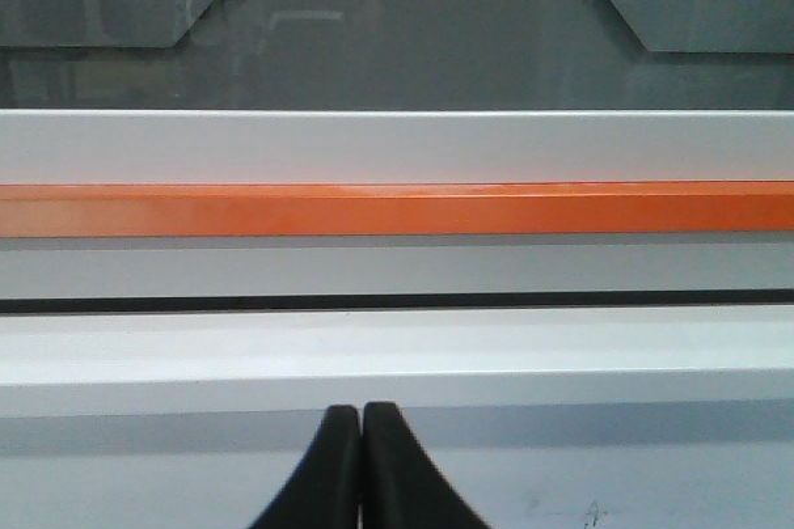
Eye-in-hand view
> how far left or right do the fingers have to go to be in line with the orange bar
Right by 0.15 meters.
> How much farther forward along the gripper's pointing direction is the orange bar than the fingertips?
0.22 meters.
